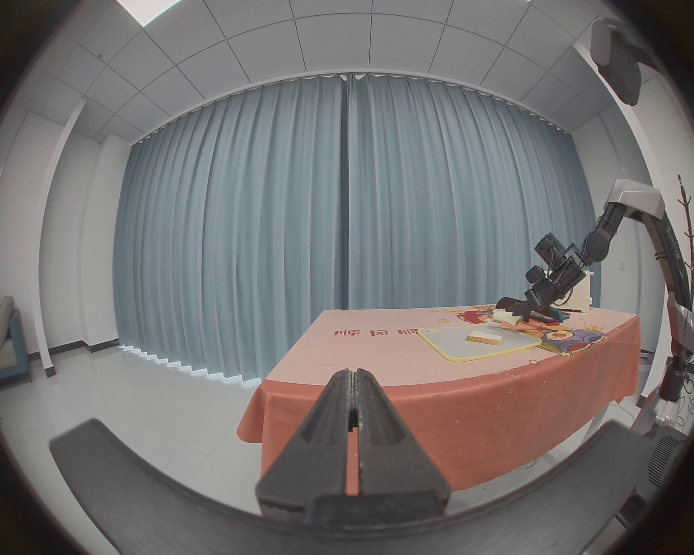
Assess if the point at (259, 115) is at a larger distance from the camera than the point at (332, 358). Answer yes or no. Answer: yes
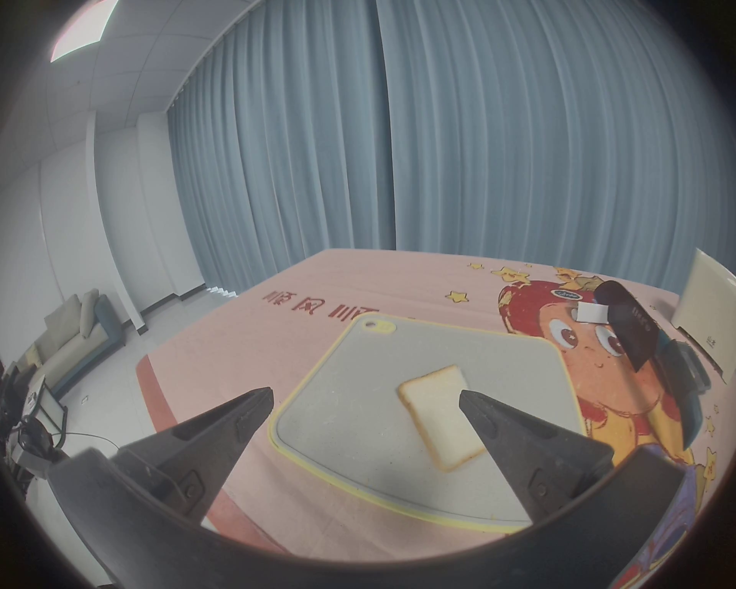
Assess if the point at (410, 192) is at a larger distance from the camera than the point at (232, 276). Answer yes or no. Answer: no
